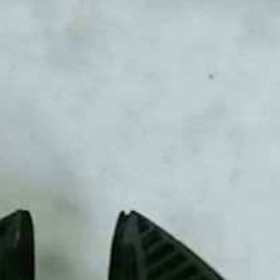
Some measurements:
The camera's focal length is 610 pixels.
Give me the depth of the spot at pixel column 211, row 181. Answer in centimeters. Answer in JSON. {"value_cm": 17.8}
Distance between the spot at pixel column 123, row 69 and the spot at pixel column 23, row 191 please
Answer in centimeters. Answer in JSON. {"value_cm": 4.6}
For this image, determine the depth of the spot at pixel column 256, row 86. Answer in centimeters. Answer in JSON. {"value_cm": 18.8}
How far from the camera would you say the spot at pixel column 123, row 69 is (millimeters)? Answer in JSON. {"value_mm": 179}
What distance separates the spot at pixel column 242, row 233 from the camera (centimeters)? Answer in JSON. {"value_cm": 17.7}
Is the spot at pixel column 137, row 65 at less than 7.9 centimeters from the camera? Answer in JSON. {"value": false}
